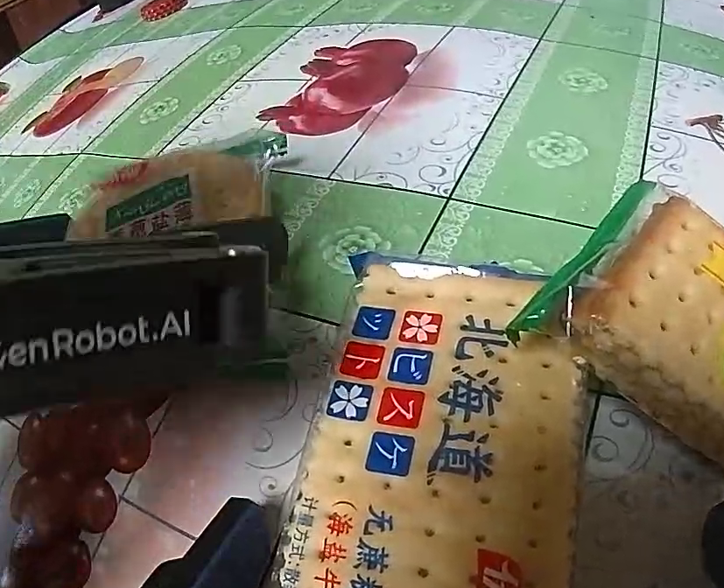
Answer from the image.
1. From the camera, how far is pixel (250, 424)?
5.3 inches.
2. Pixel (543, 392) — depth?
4.1 inches.
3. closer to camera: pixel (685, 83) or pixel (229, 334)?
Pixel (229, 334).
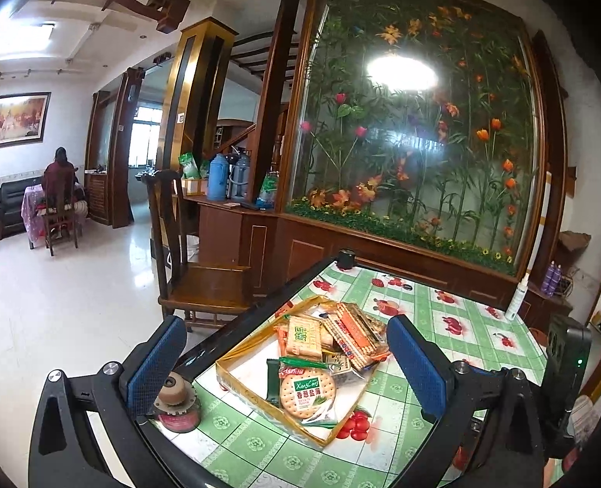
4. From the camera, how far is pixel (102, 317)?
45.6 inches.
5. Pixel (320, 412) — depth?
9.7 inches.
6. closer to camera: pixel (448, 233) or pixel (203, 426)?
Pixel (203, 426).
